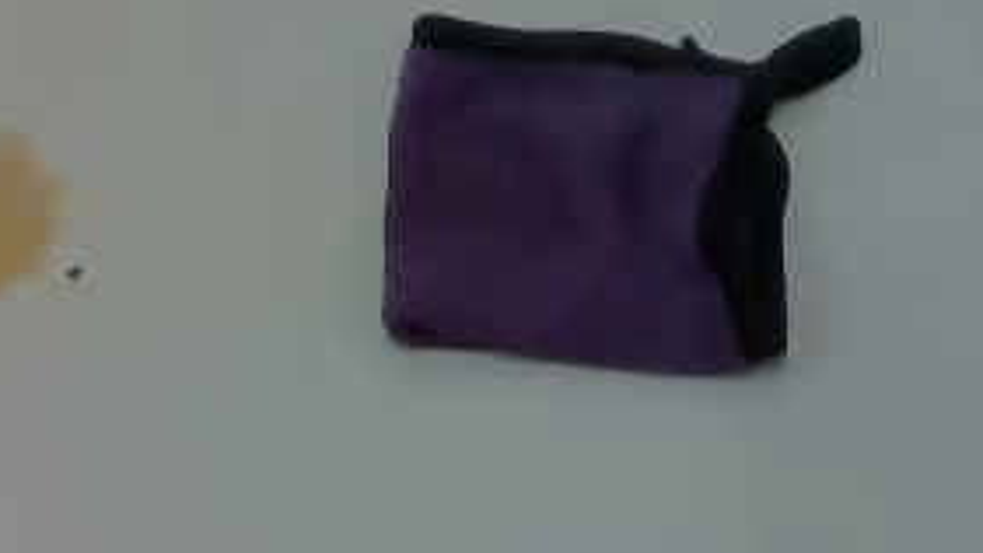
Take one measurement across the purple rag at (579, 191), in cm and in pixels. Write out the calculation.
True size ≈ 11.3 cm
Opposite edges: (390, 185), (786, 198)
Size in pixels = √((786 − 390)² + (198 − 185)²) = 396 px
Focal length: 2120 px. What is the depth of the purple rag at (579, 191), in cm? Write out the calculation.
Depth = focal length × true size / size in pixels = 2120 × 11.3 / 396 = 60.5 cm
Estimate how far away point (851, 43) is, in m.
0.645
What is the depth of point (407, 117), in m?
0.615
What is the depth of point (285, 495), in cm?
56.2
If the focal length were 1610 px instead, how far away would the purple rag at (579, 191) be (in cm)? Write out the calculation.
Depth = focal length × true size / size in pixels = 1610 × 11.3 / 396 = 45.9 cm
